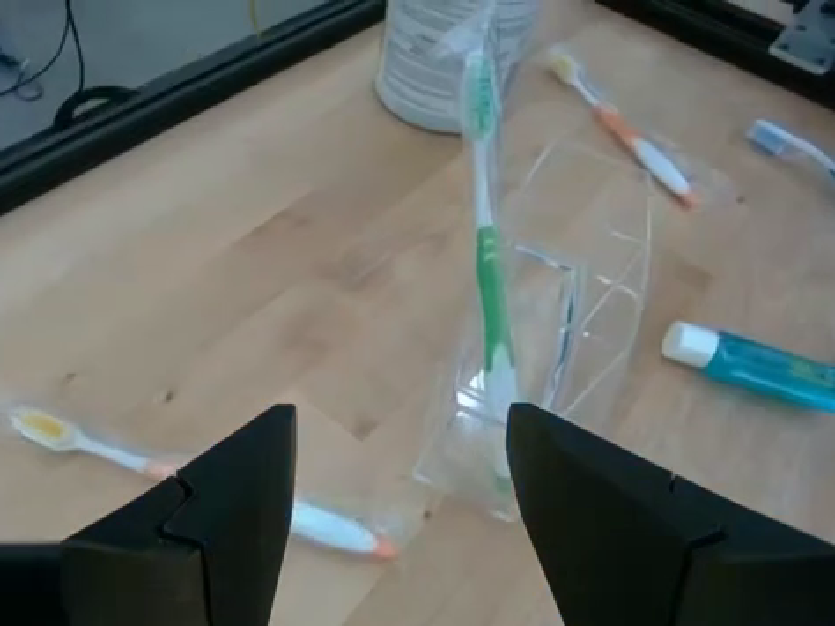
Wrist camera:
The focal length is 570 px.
### How far past the fingertips, in the pointing direction, is the white cap at (691, 341)?
Options: 20cm | 12cm
20cm

### Is the gripper to the left of the white cap at (691, 341) in the image?
Options: Yes | No
Yes

### How far in front of the end effector tip, along its axis, is the small blue bottle?
Options: 19cm | 12cm
19cm

### My fingers vs the small blue bottle: how far apart, left to right?
Options: left by 20cm | right by 20cm
right by 20cm

